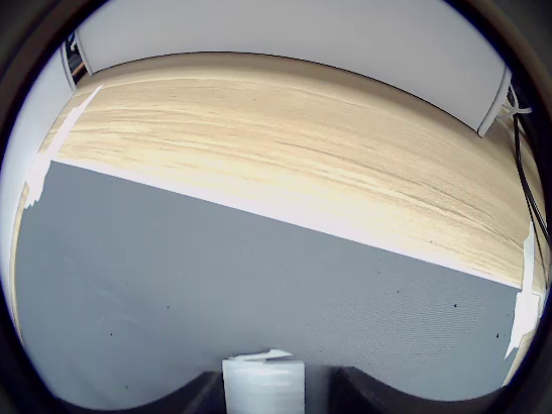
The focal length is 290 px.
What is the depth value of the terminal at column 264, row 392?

6.5 centimetres

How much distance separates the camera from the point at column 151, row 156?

11.8 centimetres

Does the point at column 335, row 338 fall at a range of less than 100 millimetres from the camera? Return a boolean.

true

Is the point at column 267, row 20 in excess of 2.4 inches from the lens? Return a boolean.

true

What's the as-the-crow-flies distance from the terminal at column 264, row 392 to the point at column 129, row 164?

11.3 centimetres

